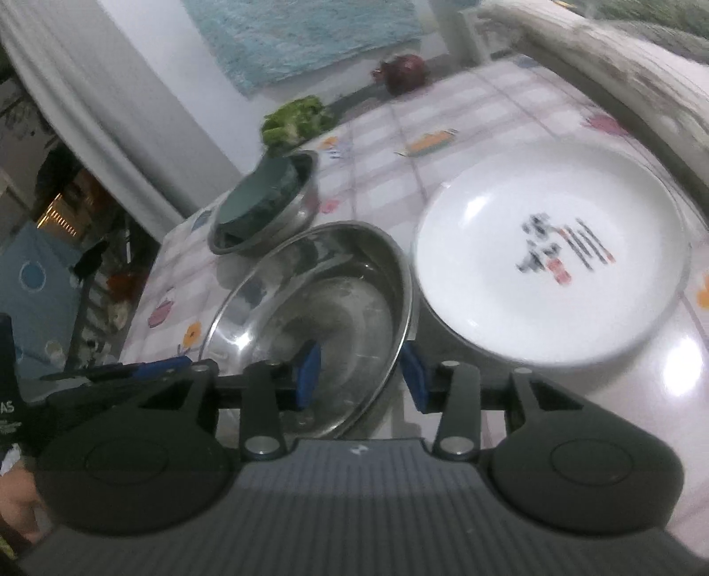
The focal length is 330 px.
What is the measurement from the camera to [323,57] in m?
1.737

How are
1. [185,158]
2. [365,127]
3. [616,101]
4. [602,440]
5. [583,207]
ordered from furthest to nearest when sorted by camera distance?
[185,158] → [365,127] → [616,101] → [583,207] → [602,440]

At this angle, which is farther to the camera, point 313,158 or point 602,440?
point 313,158

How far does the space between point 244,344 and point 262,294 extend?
5.0 cm

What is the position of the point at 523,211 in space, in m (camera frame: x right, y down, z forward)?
(0.122, -0.043, 0.222)

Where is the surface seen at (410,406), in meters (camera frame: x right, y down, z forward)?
(0.032, 0.083, 0.186)

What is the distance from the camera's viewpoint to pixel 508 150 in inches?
9.21

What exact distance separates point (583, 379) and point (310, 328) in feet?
0.628

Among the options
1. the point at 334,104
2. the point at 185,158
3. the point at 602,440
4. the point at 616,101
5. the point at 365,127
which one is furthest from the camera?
the point at 185,158

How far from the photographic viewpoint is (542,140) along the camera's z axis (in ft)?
0.724

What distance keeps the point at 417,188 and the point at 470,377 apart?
0.838 ft

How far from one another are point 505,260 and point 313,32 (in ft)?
6.701

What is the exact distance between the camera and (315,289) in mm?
279

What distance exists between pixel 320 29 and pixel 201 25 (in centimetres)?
80.1

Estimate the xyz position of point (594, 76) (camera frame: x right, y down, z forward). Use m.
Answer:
(0.295, -0.240, 0.279)

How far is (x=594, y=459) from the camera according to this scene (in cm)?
4.2

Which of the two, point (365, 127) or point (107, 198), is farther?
point (107, 198)

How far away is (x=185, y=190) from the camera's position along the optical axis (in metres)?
1.560

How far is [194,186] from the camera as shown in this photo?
5.362ft

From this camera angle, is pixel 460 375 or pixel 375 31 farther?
pixel 375 31

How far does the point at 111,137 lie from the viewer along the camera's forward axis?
4.113 feet

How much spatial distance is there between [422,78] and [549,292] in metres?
0.555

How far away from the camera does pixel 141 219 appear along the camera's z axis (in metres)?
1.455
